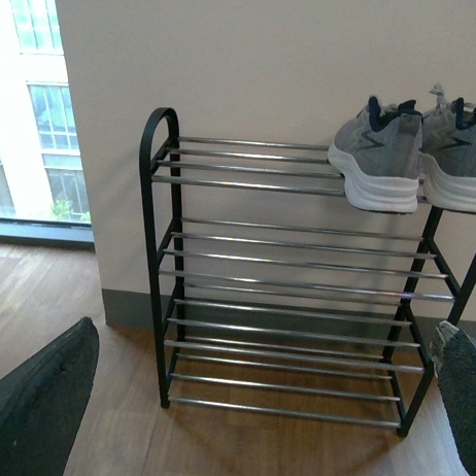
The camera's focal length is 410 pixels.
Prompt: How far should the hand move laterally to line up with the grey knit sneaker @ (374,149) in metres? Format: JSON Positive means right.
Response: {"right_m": 0.159}

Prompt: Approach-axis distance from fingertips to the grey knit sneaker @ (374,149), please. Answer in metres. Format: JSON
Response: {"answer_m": 0.372}

